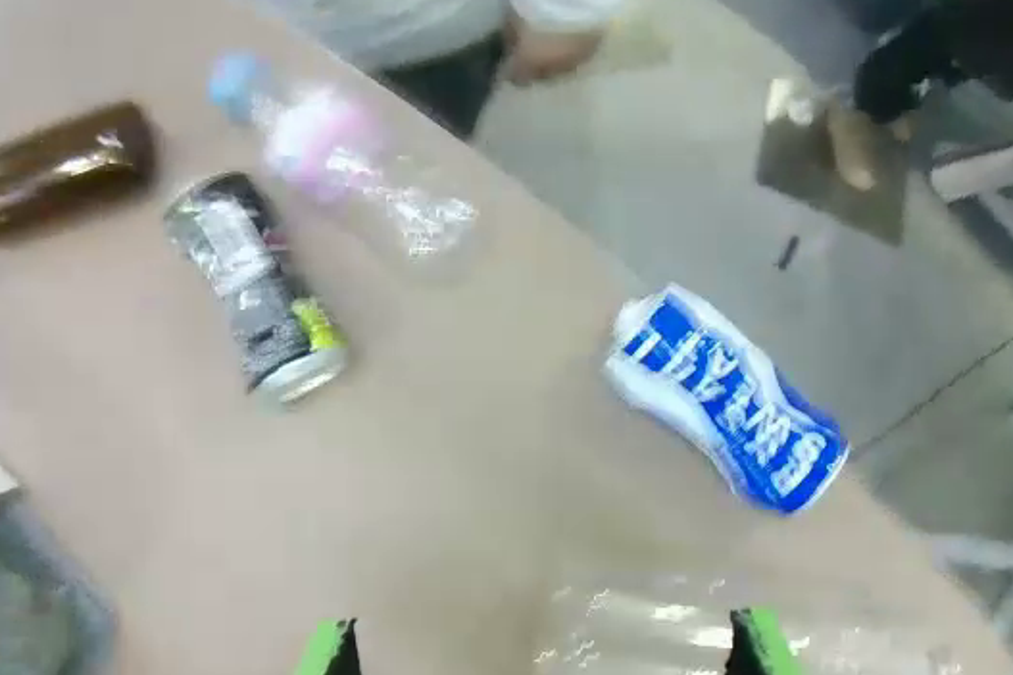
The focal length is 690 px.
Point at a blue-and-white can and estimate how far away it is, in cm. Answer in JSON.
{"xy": [679, 360], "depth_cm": 32.0}
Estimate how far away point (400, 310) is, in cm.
35.0
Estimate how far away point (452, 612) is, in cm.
34.1
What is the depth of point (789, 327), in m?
1.298
